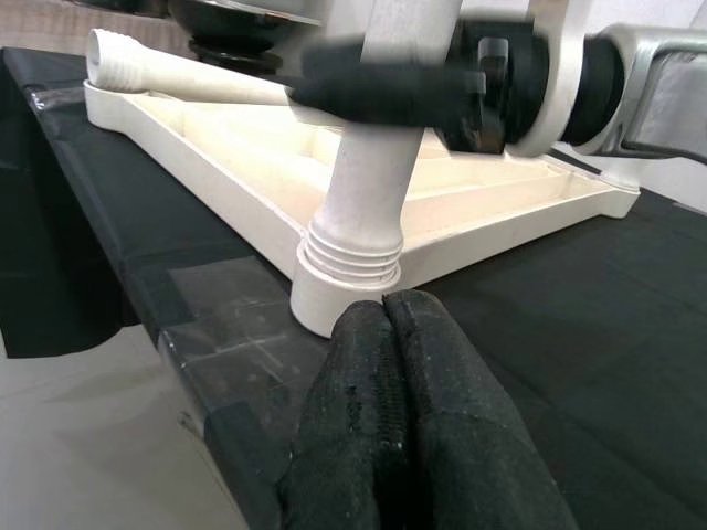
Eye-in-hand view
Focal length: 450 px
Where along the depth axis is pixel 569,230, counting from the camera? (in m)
Approx. 0.451 metres
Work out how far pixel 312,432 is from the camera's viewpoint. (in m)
Approx. 0.061 metres
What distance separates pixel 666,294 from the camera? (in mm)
Approx. 369 millimetres
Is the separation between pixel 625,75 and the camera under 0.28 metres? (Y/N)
Y
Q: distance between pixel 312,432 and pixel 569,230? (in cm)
Approx. 45.0 centimetres
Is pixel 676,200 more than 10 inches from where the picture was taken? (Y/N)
Y
